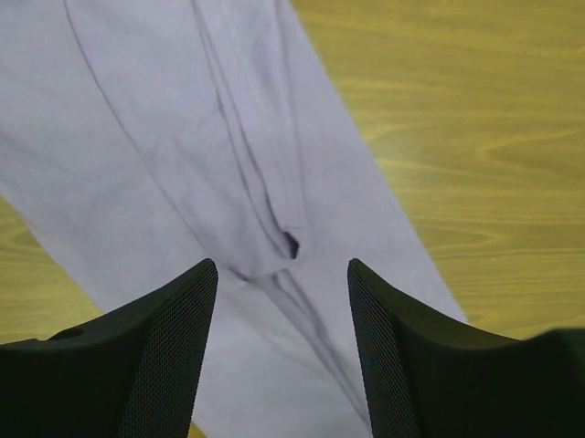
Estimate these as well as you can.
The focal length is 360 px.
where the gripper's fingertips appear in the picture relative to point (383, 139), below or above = below
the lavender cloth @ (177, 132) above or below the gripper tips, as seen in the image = above
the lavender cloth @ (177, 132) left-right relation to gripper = left
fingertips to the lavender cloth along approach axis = 11.4 cm
